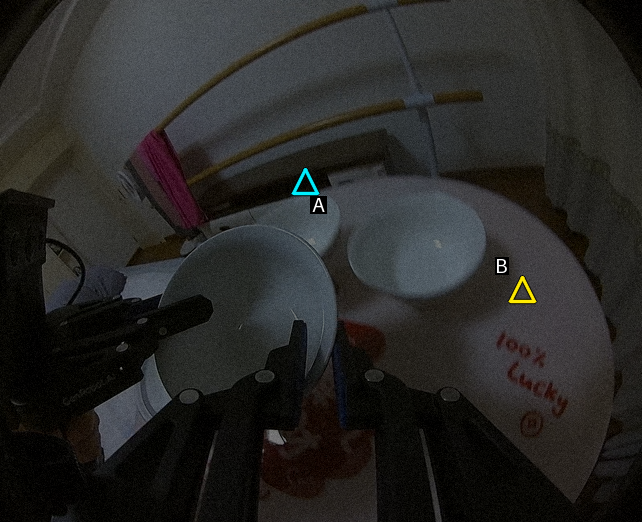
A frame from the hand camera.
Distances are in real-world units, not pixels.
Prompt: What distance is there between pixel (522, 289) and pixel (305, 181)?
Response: 1165 millimeters.

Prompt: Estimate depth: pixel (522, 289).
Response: 156 millimeters.

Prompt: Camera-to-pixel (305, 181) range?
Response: 1207 millimeters.

